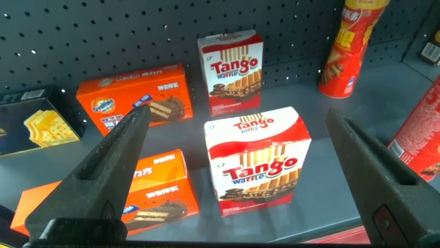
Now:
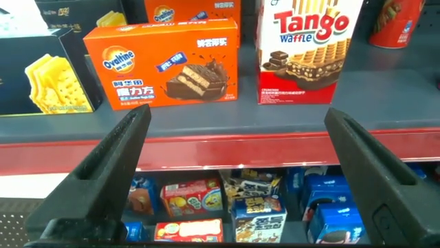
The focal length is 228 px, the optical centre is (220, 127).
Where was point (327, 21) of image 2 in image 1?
[276, 163]
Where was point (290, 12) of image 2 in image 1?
[238, 167]
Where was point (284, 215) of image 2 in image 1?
out of view
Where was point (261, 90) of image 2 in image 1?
[222, 209]
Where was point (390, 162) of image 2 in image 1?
on the gripper
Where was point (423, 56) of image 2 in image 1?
[367, 105]
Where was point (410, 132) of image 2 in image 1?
[361, 228]
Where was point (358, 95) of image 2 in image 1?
[314, 181]
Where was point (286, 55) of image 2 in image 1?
[241, 189]
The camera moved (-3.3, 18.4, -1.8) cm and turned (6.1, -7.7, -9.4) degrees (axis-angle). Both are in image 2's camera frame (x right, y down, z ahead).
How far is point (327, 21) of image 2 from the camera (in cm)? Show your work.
Same point in image 1: (276, 163)
Lens distortion: small
With the camera's turn undone = (276, 163) rotated by (-6.1, 7.7, 9.4) degrees = (302, 202)
Disparity in y = 202 - 21 = 181 px
Pixels from centre = 202 - 127 = 75 px
Depth = (focal length * move down - pixels from centre * move ahead) / disparity = (228 * 18.4 - 75 * (-1.8)) / 181 = (4195.2 - (-135)) / 181 = 4330.2 / 181 = 23.9 cm
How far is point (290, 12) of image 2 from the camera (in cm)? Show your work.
Same point in image 1: (238, 167)
Lens distortion: small
With the camera's turn undone = (238, 167) rotated by (-6.1, 7.7, 9.4) degrees = (261, 199)
Disparity in y = 199 - 12 = 187 px
Pixels from centre = 199 - 127 = 72 px
Depth = (focal length * move down - pixels from centre * move ahead) / disparity = (228 * 18.4 - 72 * (-1.8)) / 187 = (4195.2 - (-129.6)) / 187 = 4324.8 / 187 = 23.1 cm
